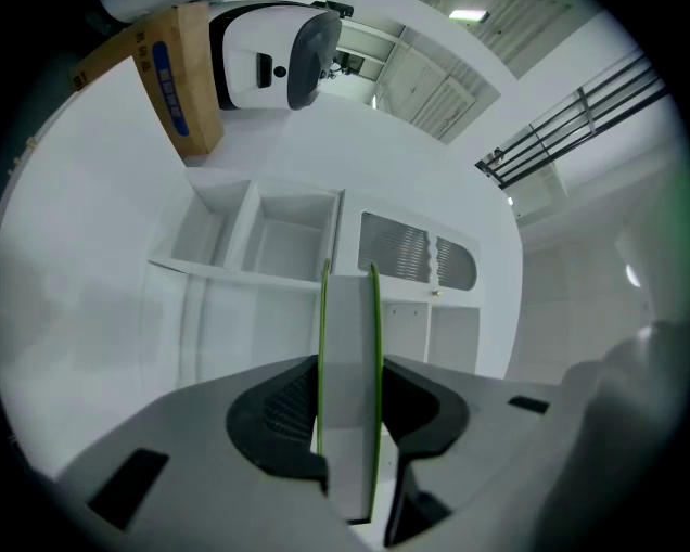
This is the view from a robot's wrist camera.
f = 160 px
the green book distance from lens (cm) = 9.5
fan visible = no
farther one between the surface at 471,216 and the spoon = no spoon visible
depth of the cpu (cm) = no cpu in this image
